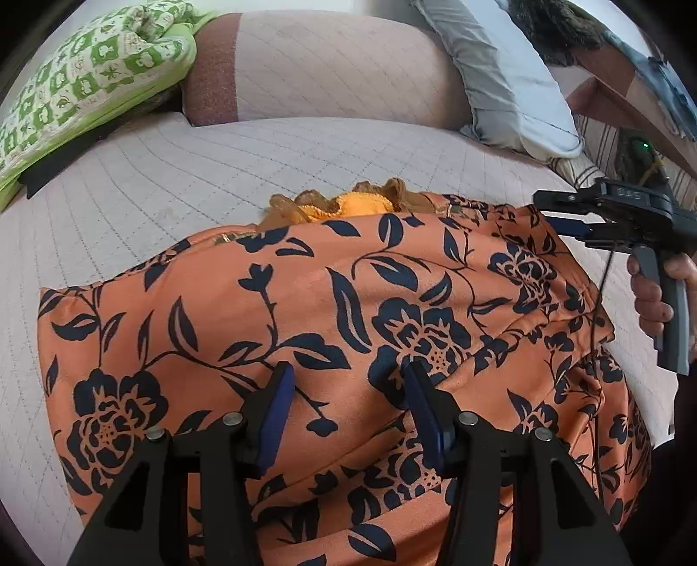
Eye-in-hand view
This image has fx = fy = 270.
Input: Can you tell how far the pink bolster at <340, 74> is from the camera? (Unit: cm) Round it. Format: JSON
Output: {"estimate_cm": 33}
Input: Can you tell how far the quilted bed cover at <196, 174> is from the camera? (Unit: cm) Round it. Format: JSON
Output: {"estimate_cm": 23}
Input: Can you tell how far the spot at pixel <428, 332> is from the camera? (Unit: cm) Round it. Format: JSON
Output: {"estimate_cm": 14}
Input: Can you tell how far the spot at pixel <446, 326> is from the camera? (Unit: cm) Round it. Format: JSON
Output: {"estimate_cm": 15}
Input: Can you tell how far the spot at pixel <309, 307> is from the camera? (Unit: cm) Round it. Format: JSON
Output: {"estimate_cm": 14}
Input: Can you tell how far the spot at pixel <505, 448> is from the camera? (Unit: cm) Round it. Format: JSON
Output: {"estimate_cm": 6}
